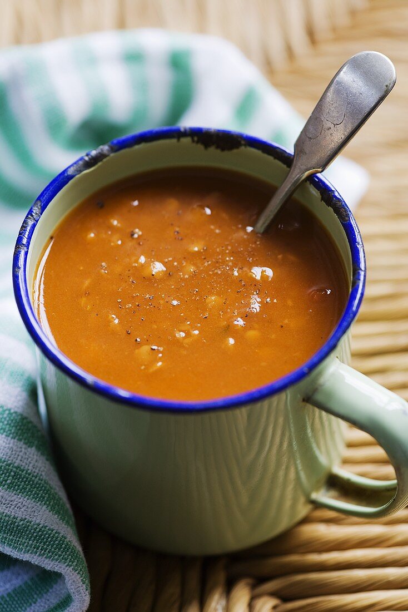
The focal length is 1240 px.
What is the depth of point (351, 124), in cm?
30.5
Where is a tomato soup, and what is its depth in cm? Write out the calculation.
Location: (188, 286)
Edge pixels: (36, 281), (347, 288)
Size in the image = sqrt((347 - 36)^2 + (288 - 281)^2) = 311 px
Real size ≈ 7.6 cm
Distance from the camera = focal length * real size / size in the image = 1240 * 7.6 / 311 = 30.3 cm
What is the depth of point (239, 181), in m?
0.33
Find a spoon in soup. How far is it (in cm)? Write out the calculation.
Location: (334, 122)
Edge pixels: (255, 231), (382, 54)
Size in the image = sqrt((382 - 255)^2 + (231 - 54)^2) = 218 px
Real size ≈ 5.4 cm
Distance from the camera = focal length * real size / size in the image = 1240 * 5.4 / 218 = 30.7 cm
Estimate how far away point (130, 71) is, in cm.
39.3
